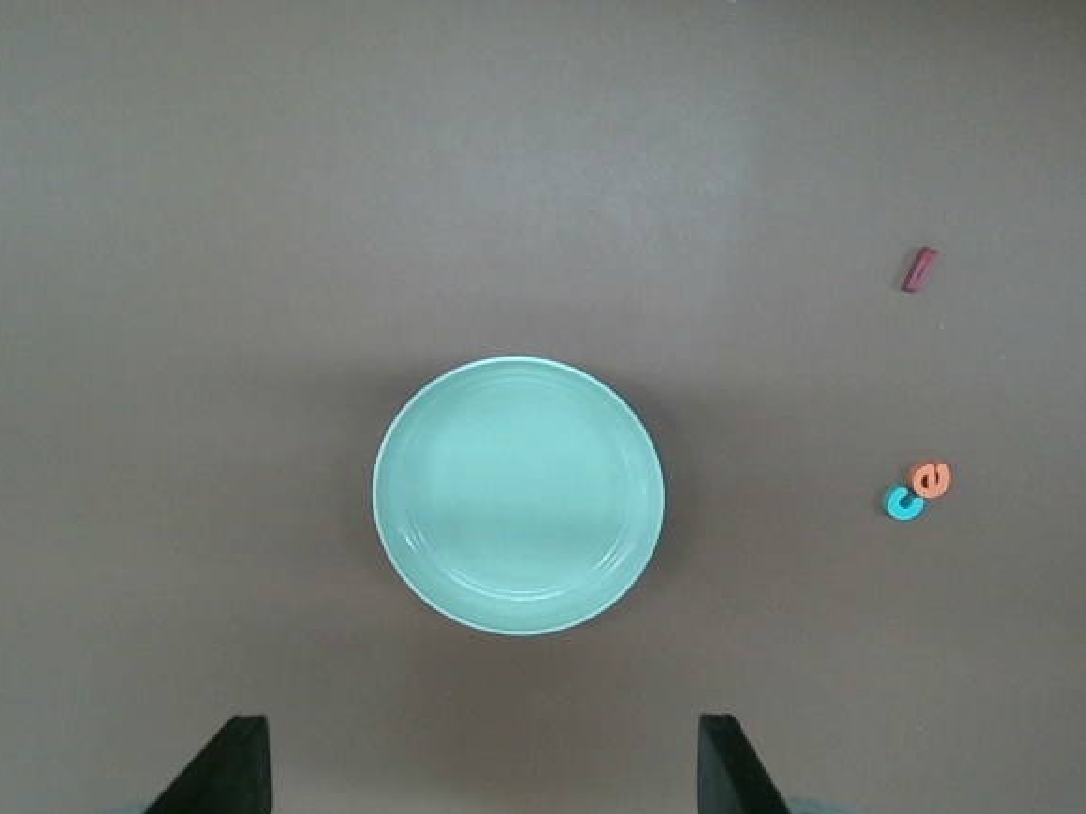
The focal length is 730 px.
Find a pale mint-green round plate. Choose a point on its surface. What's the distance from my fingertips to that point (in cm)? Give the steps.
Where the fingertips would meet: pixel (486, 731), depth ≈ 16.4 cm
Pale mint-green round plate: pixel (519, 478), depth ≈ 50.9 cm
Ahead = object depth - fingertip depth = 50.9 - 16.4 = 34.5 cm
Right of the fingertips ≈ 0.2 cm
Down from the fingertips ≈ -4.8 cm
Total distance = sqrt(ahead^2 + right^2 + down^2) = sqrt(34.5^2 + 0.2^2 + (-4.8)^2) = 34.8 cm
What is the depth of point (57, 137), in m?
0.47
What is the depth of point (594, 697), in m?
0.56
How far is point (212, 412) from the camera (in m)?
0.51
